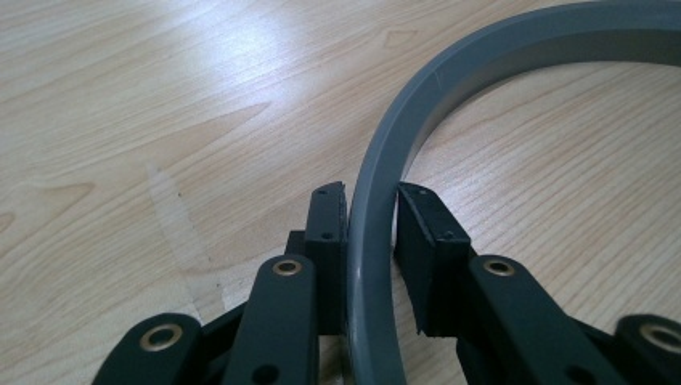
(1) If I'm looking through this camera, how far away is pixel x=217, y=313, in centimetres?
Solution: 10.2 centimetres
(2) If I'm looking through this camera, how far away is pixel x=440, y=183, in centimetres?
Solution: 12.5 centimetres
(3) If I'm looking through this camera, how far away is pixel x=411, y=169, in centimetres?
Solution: 11.9 centimetres
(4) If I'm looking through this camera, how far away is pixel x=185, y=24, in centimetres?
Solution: 17.6 centimetres
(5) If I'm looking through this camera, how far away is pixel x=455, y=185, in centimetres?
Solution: 12.5 centimetres
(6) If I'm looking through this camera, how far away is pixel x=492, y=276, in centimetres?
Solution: 6.7 centimetres
